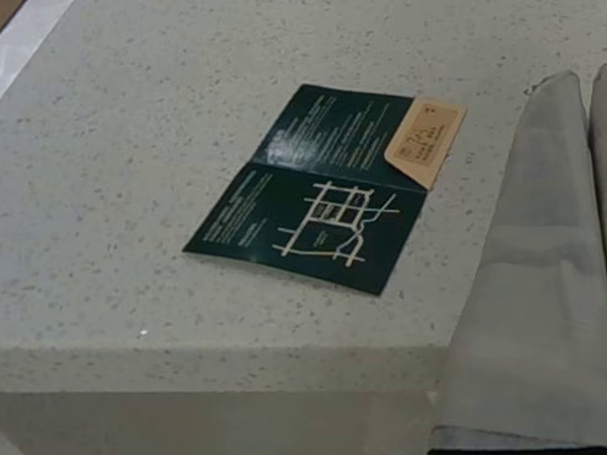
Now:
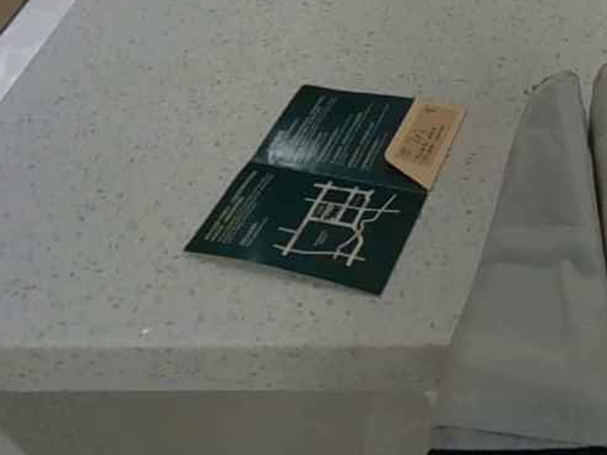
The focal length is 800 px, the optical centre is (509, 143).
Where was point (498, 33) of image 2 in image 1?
[498, 32]
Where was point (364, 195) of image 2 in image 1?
[364, 195]
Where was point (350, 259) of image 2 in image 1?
[349, 259]
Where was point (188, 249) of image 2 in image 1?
[186, 250]
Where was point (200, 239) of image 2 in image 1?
[199, 240]
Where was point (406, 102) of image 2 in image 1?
[406, 101]
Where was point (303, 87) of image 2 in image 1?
[302, 86]
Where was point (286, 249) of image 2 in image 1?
[285, 250]
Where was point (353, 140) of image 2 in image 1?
[353, 139]
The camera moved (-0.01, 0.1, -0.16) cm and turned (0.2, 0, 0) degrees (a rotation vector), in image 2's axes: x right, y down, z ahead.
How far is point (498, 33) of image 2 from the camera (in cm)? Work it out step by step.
Same point in image 1: (498, 32)
Lens distortion: small
Corrected for the turn = (498, 32) rotated by (-0.2, 0, 0) degrees = (498, 35)
Disparity in y = 35 − 33 = 2 px, too small to triangulate
Depth by eye ≈ 49.0 cm
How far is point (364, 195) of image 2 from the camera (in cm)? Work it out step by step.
Same point in image 1: (364, 195)
Lens distortion: small
Corrected for the turn = (364, 195) rotated by (-0.2, 0, 0) degrees = (364, 198)
Disparity in y = 198 − 195 = 3 px, too small to triangulate
Depth by eye ≈ 38.7 cm
